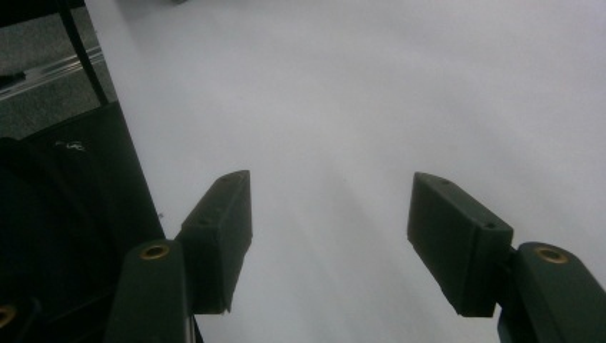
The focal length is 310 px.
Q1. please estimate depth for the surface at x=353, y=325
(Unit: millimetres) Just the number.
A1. 164

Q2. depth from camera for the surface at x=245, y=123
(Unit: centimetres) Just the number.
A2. 23

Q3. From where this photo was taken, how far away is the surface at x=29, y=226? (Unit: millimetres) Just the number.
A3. 249

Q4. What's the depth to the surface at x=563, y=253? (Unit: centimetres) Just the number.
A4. 7

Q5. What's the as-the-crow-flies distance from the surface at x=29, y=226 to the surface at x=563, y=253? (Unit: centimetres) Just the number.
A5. 33

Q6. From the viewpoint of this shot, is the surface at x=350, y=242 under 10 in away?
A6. yes

